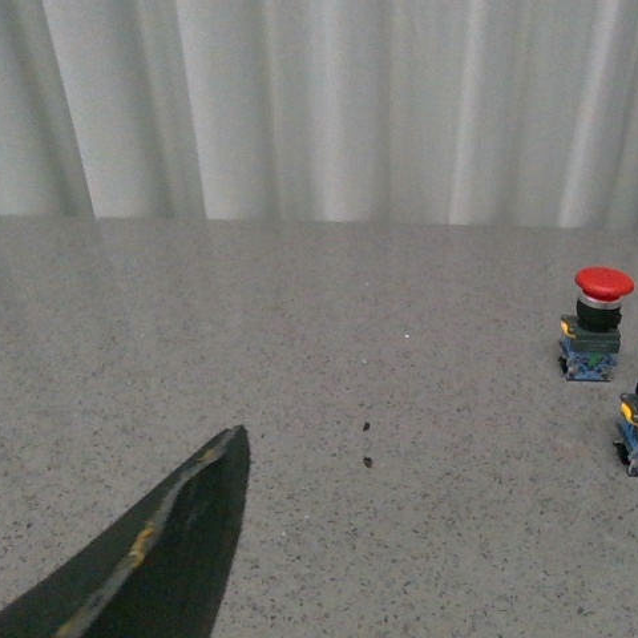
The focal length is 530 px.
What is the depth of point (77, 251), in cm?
57.9
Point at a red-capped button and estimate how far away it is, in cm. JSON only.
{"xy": [606, 285], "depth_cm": 35.0}
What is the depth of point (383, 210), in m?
0.706
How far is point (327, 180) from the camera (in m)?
0.671
